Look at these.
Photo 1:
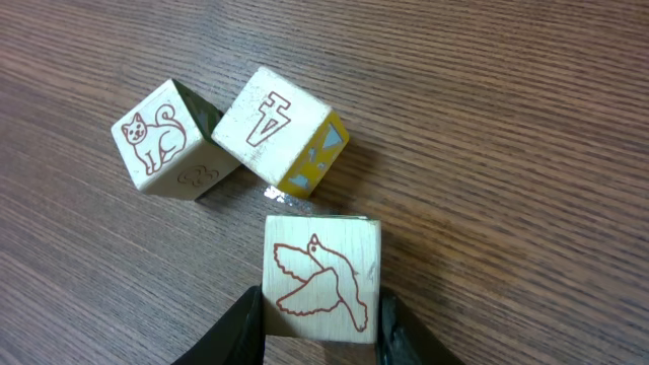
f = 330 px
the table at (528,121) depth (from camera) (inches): 4.3
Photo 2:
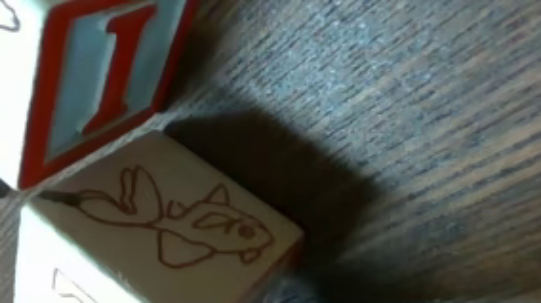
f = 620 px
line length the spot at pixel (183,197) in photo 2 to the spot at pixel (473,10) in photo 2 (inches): 1.8
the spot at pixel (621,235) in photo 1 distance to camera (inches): 3.9
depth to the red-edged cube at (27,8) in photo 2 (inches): 2.5
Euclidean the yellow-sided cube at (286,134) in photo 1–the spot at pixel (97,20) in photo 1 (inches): 5.9
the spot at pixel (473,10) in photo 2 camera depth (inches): 2.8
